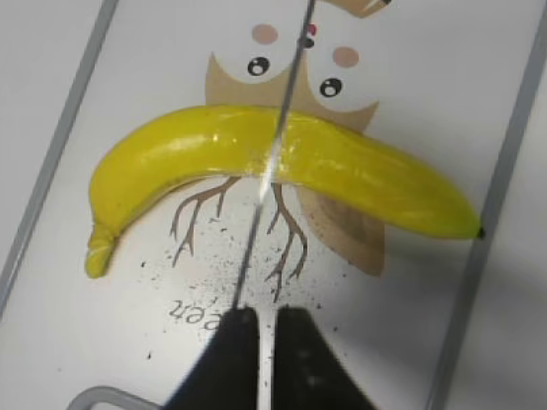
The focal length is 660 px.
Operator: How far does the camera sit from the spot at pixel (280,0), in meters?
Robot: 0.334
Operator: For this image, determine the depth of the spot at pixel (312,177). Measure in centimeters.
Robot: 29.7
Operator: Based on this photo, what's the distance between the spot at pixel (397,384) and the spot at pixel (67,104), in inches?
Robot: 8.4
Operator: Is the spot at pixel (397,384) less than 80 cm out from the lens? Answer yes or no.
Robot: Yes.
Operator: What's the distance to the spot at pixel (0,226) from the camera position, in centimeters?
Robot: 34.0
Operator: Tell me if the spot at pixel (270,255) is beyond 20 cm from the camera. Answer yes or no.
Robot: Yes.
